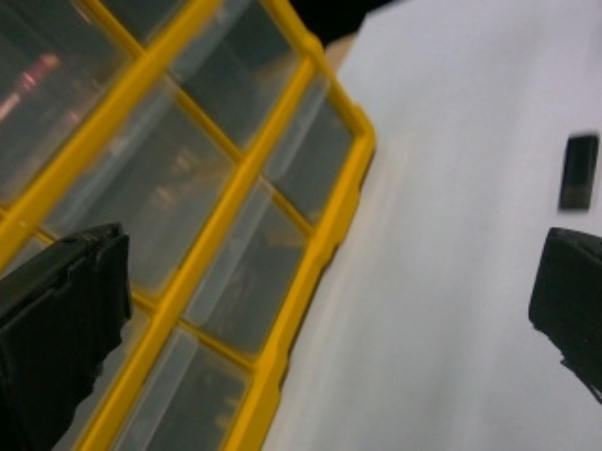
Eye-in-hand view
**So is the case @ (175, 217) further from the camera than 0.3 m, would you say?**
No.

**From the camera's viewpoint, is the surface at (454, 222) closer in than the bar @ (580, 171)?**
No.

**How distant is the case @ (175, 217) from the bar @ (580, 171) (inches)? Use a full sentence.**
The segment joining the bar @ (580, 171) and the case @ (175, 217) has a length of 10.4 in.

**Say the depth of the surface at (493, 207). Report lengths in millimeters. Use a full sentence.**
Looking through the camera, the surface at (493, 207) is about 298 mm away.

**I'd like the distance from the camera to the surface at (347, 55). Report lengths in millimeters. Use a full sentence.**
The camera sees the surface at (347, 55) at a depth of 596 mm.

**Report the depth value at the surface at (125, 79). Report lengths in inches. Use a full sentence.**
The distance from the camera to the surface at (125, 79) is 9.2 in.

